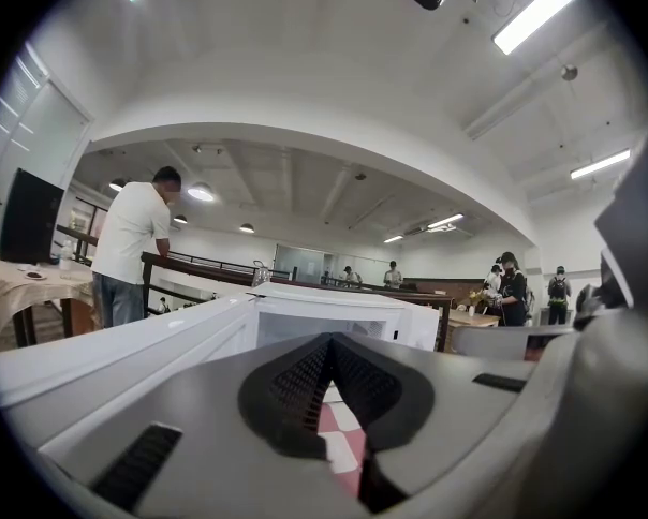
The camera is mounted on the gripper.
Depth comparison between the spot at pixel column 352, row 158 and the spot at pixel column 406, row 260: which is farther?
Farther: the spot at pixel column 406, row 260
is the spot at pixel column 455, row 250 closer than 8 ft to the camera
No.
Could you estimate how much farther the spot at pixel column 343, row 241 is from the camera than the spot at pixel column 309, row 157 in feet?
My estimate is 6.4 ft.
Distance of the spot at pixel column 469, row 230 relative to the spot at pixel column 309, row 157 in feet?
They're about 14.7 ft apart.
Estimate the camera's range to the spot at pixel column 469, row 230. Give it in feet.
Its depth is about 11.5 ft.
